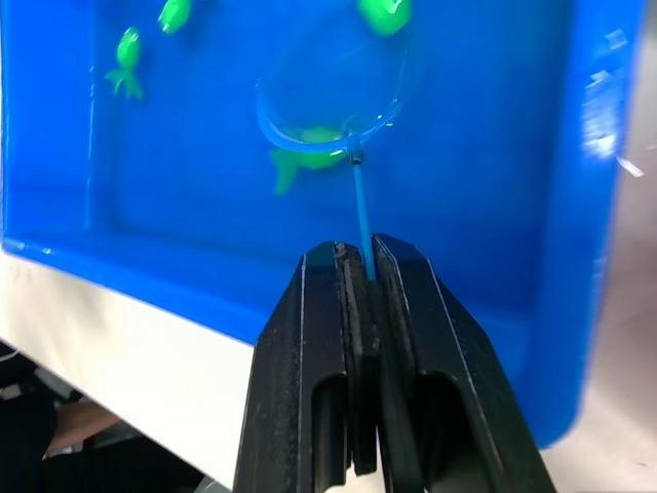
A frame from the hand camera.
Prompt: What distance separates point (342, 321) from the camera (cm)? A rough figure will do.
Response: around 7cm

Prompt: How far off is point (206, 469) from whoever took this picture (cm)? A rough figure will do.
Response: around 26cm

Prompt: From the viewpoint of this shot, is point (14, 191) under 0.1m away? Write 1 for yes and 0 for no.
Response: 0

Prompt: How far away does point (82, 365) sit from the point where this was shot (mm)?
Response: around 356mm

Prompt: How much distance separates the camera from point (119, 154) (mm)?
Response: around 251mm

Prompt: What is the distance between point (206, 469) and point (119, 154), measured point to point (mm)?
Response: around 211mm

